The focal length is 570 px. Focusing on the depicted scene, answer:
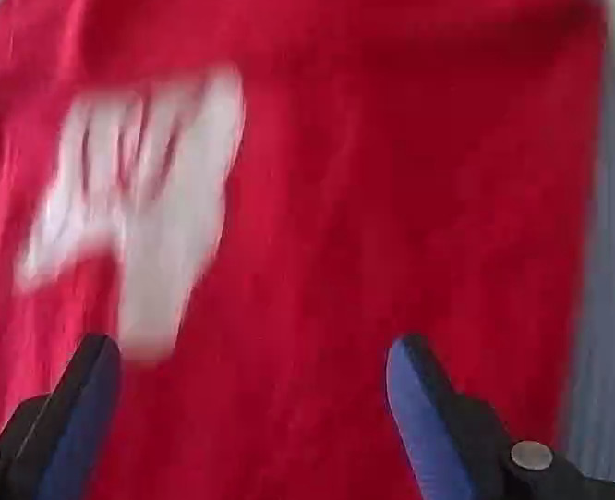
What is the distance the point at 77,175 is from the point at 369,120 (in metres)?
0.135

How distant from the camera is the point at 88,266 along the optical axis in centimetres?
20.9

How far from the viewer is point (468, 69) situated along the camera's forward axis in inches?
6.57

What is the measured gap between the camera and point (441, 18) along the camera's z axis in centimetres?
17.0

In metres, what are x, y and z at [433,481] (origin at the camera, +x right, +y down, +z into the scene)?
(0.021, 0.037, 0.085)

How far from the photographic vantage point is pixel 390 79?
0.564 feet

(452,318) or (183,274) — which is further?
(183,274)

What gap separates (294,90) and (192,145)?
45 mm

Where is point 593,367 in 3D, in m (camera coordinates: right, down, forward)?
(0.075, 0.032, 0.135)

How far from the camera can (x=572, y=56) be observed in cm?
15.9

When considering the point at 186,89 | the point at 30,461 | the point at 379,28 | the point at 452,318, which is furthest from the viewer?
the point at 186,89

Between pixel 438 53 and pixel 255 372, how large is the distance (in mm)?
112

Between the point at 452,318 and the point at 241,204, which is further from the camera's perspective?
the point at 241,204

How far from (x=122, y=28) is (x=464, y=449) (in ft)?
0.825

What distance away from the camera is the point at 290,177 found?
17.6 centimetres

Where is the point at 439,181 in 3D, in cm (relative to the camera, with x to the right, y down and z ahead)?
(3.8, -1.9, 15.8)

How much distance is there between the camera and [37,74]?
280mm

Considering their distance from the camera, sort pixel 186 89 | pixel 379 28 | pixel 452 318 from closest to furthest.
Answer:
pixel 452 318
pixel 379 28
pixel 186 89

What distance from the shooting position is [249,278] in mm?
173

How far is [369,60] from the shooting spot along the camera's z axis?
0.581ft

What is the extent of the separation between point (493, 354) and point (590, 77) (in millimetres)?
90

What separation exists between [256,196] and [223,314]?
0.128 ft

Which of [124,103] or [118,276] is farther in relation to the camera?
[124,103]
